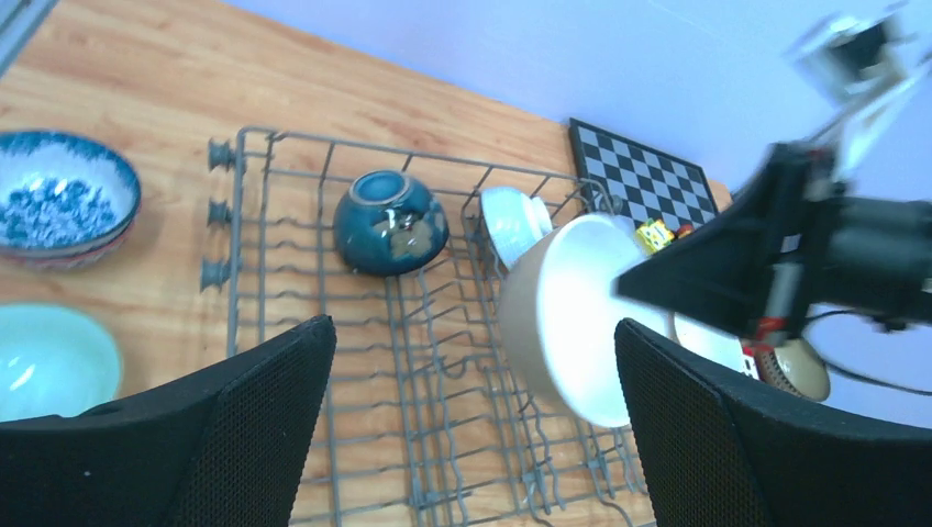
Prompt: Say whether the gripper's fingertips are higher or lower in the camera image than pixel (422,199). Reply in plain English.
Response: In the camera image, the gripper's fingertips appear lower than pixel (422,199).

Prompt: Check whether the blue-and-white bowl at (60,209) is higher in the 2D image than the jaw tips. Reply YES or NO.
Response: YES.

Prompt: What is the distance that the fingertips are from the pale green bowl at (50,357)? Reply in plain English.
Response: The straight-line distance between the gripper tips and the pale green bowl at (50,357) is 0.353 m.

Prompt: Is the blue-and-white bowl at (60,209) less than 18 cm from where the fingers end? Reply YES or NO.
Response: NO.

